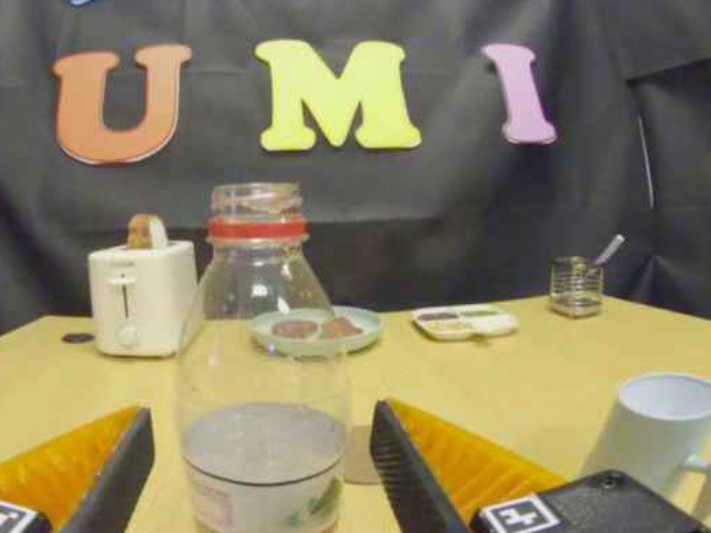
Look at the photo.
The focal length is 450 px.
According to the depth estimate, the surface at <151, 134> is 0.784 meters from the camera.
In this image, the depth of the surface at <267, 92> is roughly 0.840 meters.
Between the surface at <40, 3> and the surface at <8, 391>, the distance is 1.016 meters.
